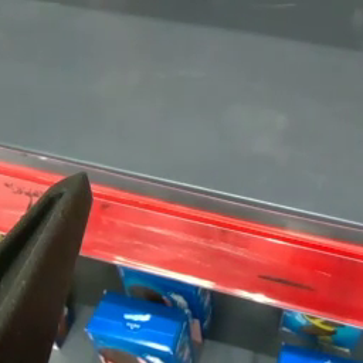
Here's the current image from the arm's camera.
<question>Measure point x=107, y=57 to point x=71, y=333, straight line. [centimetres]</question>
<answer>37.5 cm</answer>
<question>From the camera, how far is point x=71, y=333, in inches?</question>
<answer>21.1 in</answer>
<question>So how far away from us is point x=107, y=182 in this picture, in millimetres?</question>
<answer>197 mm</answer>
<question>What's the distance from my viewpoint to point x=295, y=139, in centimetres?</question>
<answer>20.3 cm</answer>
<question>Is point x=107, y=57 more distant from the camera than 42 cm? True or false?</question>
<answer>False</answer>
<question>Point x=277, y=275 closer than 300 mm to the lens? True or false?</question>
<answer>True</answer>
